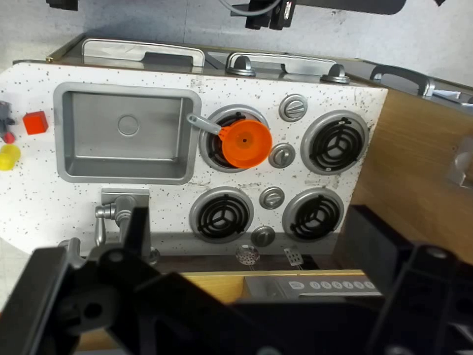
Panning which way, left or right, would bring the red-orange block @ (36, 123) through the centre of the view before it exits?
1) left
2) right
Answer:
1)
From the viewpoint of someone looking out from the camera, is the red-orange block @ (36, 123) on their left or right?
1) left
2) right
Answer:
1)
